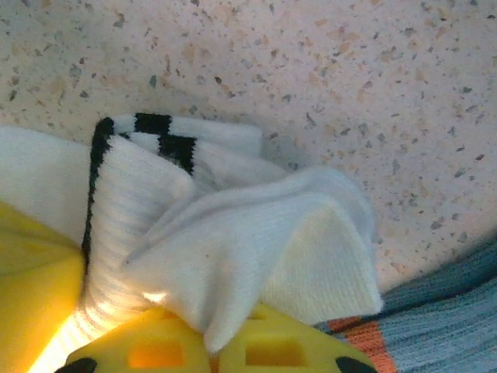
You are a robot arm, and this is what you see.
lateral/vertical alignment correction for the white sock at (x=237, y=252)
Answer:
right: 0.4 centimeters / up: 2.5 centimeters
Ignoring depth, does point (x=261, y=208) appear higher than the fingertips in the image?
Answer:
yes
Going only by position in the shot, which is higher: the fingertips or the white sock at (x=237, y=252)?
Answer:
the white sock at (x=237, y=252)
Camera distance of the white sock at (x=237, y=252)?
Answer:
about 7.6 centimeters
